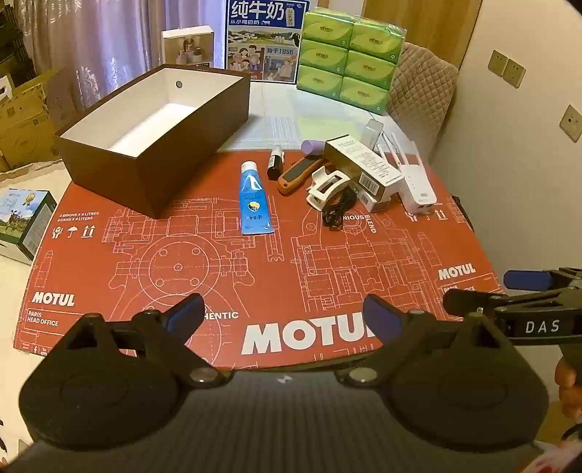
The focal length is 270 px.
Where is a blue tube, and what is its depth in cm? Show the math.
Location: (252, 200)
Edges: (239, 202), (266, 195)
Size in the image = sqrt((266 - 239)^2 + (202 - 195)^2) = 28 px
Actual size: about 4.3 cm
Distance = focal length * actual size / size in the image = 270 * 4.3 / 28 = 41.5 cm
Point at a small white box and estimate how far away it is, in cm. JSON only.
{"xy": [187, 45], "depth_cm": 54.2}
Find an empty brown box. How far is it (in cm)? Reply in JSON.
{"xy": [156, 145], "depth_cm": 32.2}
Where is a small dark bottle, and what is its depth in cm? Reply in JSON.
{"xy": [275, 166], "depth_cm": 45.8}
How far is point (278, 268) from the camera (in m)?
0.36
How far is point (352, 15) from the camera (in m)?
0.53
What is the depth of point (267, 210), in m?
0.41
